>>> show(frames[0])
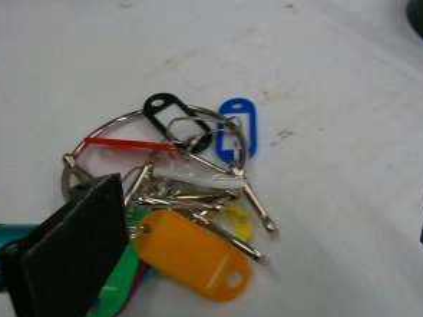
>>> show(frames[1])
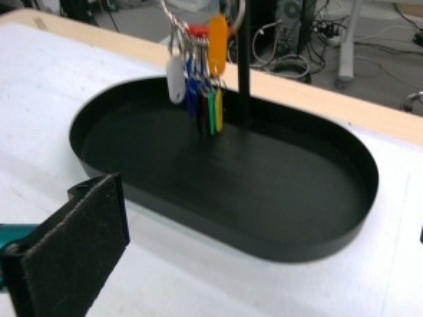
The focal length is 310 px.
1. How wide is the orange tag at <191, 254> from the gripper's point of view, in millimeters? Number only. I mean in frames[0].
22
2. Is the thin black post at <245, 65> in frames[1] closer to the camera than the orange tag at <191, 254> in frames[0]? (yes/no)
No.
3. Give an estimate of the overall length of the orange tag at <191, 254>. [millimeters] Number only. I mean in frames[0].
49
